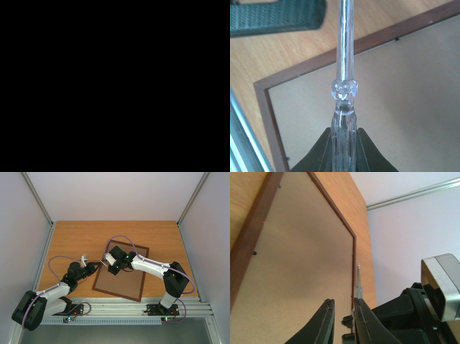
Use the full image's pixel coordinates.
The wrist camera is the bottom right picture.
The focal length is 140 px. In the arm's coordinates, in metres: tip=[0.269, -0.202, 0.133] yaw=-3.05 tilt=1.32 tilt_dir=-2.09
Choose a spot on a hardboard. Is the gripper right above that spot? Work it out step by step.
Hardboard: pixel (302, 261)
Where the gripper would land: (235, 311)
Gap right in the image: about 0.078 m
Gap up in the image: about 0.087 m
Image right, in the arm's axes = (cos(yaw), sin(yaw)) = (cos(-3.05), sin(-3.05)) = (-0.996, -0.091)
Image up, in the arm's axes = (-sin(yaw), cos(yaw)) = (0.091, -0.996)
Move = gap right * image right + gap up * image up = 0.078 * (-0.996, -0.091) + 0.087 * (0.091, -0.996) = (-0.070, -0.094) m
New position = tip + move = (0.269, -0.202) + (-0.070, -0.094) = (0.199, -0.296) m
Distance to move = sqrt((-0.070)^2 + (-0.094)^2) = 0.117 m
Lined up (within 0.02 m)? 0.117 >= 0.02, so no
